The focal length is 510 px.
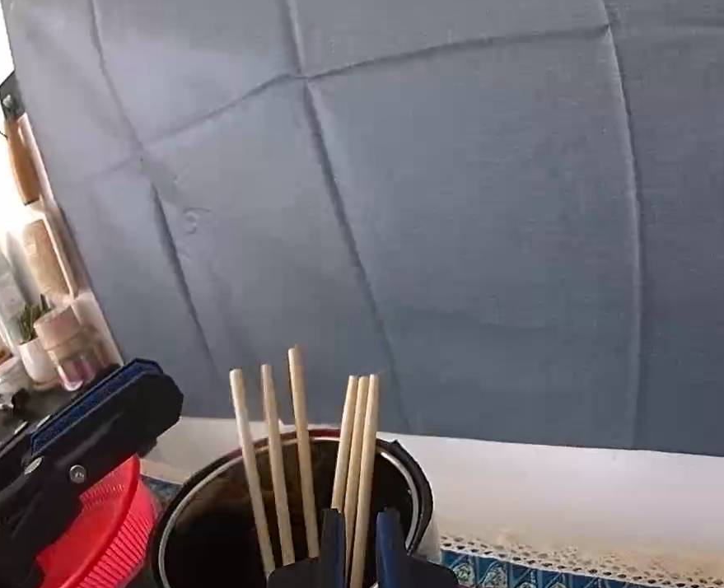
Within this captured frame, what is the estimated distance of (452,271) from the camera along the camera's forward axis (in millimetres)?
361

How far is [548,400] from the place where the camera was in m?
0.368

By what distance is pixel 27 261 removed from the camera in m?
0.588

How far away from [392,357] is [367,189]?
0.141 m

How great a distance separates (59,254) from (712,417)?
0.687m

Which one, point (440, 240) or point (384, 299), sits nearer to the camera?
point (440, 240)

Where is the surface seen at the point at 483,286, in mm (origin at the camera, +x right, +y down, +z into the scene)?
(85, -7, 354)

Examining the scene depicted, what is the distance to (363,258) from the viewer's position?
38.8 cm

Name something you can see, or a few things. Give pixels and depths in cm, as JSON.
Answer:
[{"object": "steel cup", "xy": [414, 495], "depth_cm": 16.7}]

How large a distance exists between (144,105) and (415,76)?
0.255 metres

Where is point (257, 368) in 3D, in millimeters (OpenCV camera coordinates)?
(-104, 73, 495)

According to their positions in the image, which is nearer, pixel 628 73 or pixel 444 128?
pixel 628 73

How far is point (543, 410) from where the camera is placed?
1.229 feet

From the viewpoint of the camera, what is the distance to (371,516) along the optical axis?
19.1 centimetres

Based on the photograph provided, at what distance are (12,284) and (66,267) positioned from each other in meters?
0.172

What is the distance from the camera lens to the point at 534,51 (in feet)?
0.899

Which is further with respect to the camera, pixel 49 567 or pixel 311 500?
pixel 49 567

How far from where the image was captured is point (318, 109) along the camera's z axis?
35.1 cm
